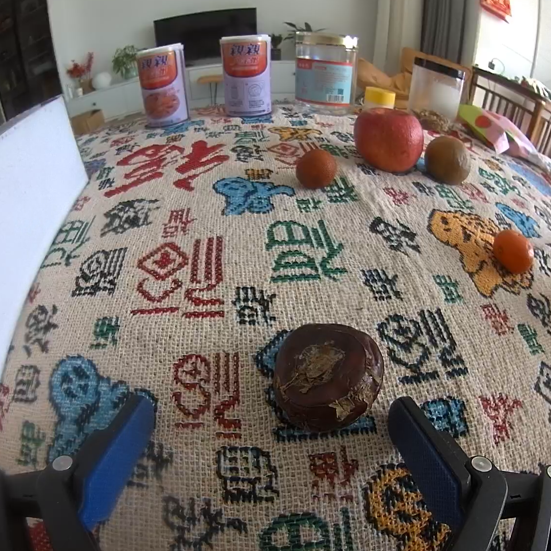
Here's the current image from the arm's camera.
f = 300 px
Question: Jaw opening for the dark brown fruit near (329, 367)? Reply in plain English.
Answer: The true width of the dark brown fruit near (329, 367) is 0.039 m.

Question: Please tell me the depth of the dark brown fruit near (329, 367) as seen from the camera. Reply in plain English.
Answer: From the viewpoint of this photo, the dark brown fruit near (329, 367) is 0.100 m away.

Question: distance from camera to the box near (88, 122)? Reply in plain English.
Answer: The distance from the camera to the box near (88, 122) is 1.753 m.

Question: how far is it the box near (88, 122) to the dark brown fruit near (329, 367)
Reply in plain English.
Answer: A straight line from the box near (88, 122) to the dark brown fruit near (329, 367) would be 2.728 m long.

